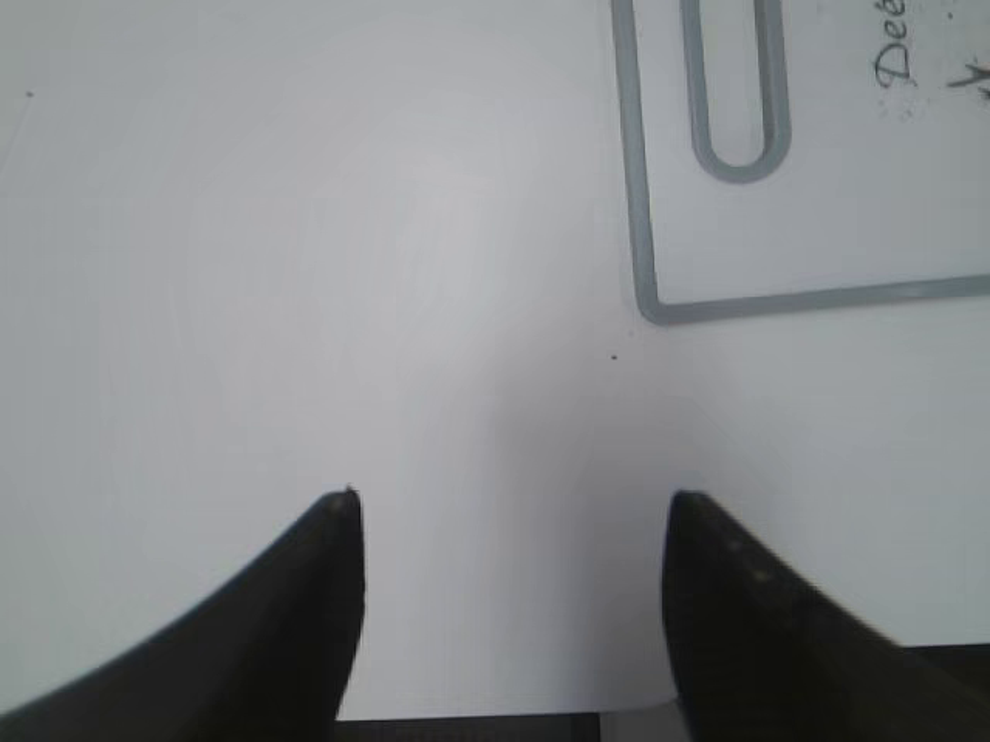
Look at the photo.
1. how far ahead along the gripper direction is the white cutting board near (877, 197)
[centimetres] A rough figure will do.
Only counting the approach direction, the white cutting board near (877, 197) is forward of the fingertip plane by 22 centimeters.
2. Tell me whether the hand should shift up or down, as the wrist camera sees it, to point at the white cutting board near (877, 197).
In my own camera frame, to point at the white cutting board near (877, 197) I have to go up.
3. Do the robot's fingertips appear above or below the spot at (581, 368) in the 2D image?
In the 2D image, the robot's fingertips are below the spot at (581, 368).
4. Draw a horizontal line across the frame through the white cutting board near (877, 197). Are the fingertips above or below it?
The fingertips appear below the white cutting board near (877, 197) in the frame.
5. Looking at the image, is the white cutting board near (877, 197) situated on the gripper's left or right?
Relative to my fingers, the white cutting board near (877, 197) is on my right.
